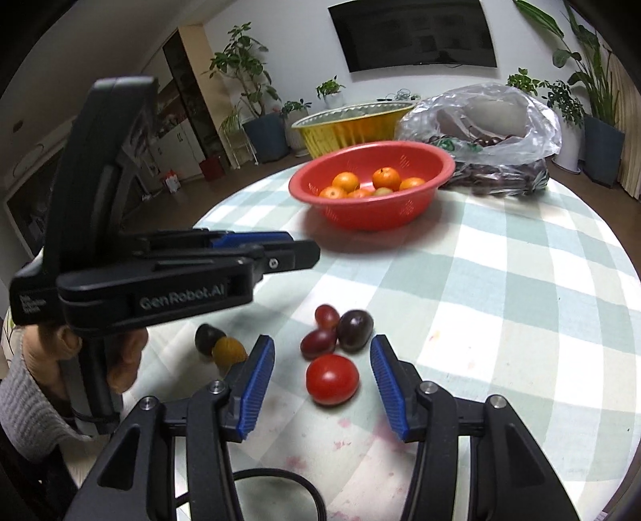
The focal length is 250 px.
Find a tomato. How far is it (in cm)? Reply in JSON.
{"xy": [332, 375], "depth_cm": 13.1}
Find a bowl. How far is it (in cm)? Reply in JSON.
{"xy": [430, 163], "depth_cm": 26.3}
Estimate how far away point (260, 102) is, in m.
2.062
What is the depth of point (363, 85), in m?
1.769
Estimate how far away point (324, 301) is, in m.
0.207
